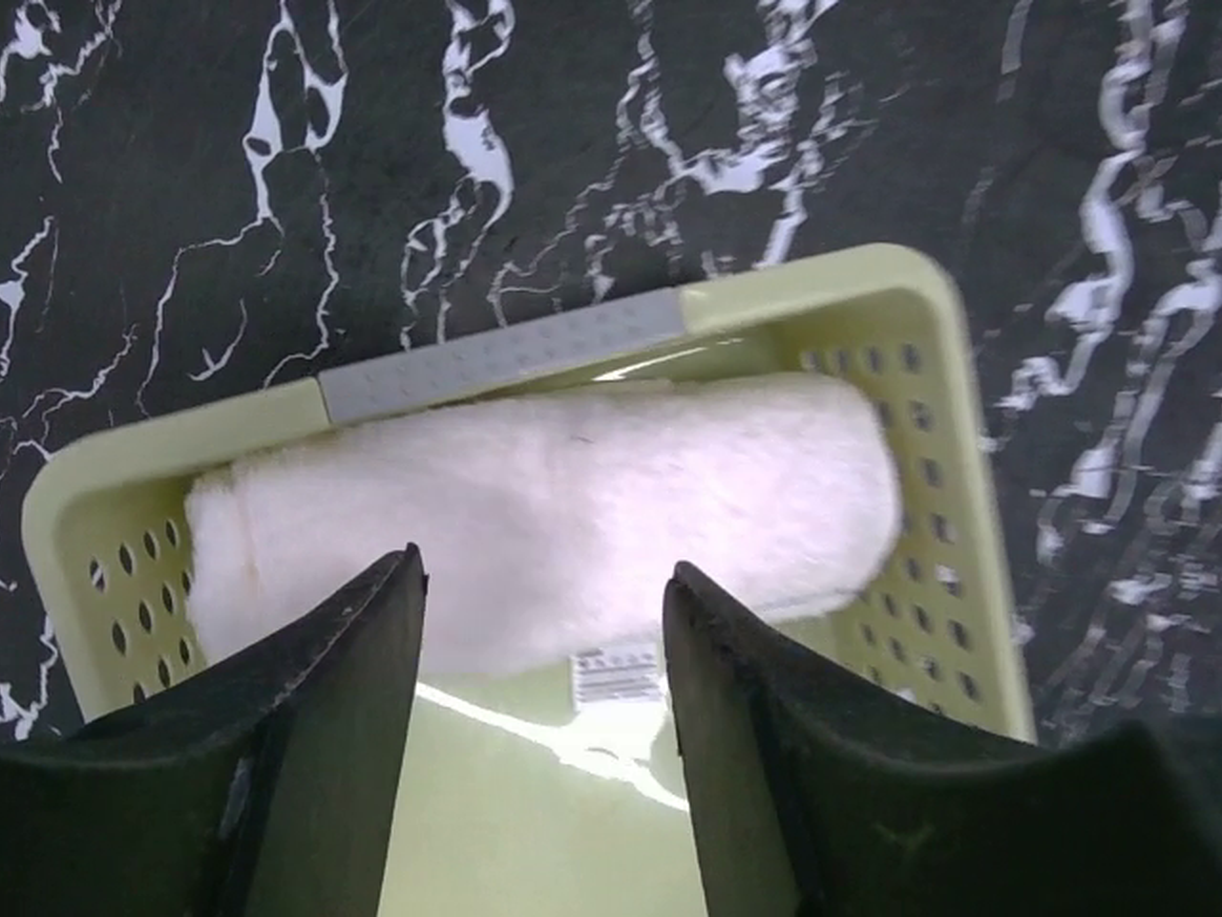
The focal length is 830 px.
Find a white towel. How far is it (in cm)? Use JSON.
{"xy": [573, 488], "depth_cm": 19.2}
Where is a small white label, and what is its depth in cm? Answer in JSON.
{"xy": [613, 669], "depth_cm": 27.5}
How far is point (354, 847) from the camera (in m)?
0.097
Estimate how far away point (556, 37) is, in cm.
25.1
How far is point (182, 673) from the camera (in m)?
0.205
